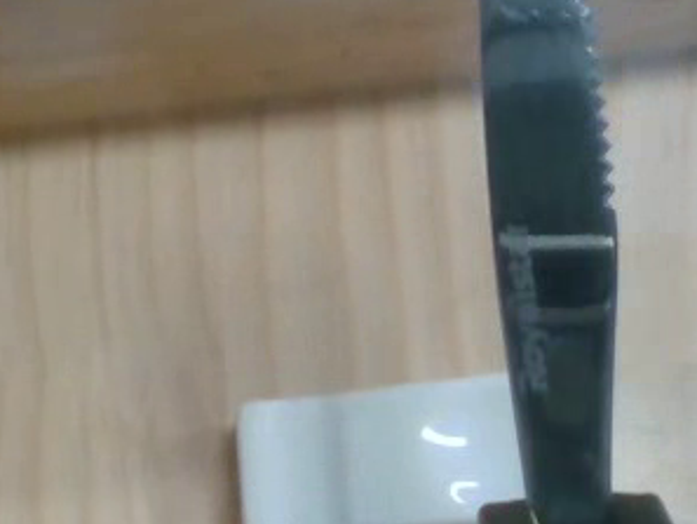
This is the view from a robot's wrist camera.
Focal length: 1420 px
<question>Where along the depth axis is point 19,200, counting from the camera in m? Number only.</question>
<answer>0.335</answer>
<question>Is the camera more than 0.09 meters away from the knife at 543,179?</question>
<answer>Yep.</answer>
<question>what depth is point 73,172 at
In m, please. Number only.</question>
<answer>0.336</answer>
